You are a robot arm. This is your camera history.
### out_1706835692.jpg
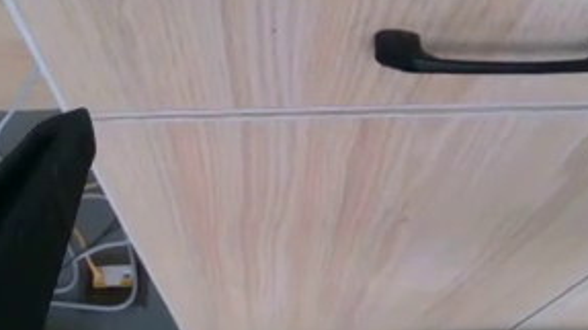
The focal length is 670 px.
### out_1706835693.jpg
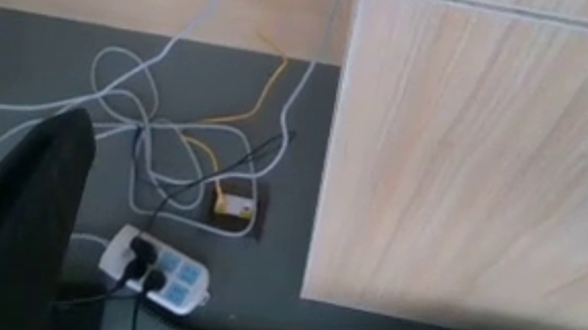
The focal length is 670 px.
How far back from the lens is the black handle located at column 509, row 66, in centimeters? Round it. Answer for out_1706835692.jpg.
I'd estimate 29 cm.
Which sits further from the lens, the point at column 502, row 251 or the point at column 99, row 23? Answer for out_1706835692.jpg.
I think the point at column 502, row 251.
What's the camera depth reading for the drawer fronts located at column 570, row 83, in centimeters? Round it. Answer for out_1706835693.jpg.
Around 43 cm.
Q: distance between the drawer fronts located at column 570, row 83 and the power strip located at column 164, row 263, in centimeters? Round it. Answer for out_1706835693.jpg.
69 cm
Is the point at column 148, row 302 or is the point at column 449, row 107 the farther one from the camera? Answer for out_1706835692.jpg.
The point at column 148, row 302 is the farther one.
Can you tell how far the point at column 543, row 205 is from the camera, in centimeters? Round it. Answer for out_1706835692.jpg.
Roughly 49 cm from the viewpoint.
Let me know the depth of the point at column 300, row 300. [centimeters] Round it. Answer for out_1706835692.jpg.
About 67 cm from the camera.
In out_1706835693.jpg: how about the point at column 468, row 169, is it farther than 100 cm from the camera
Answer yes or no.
no
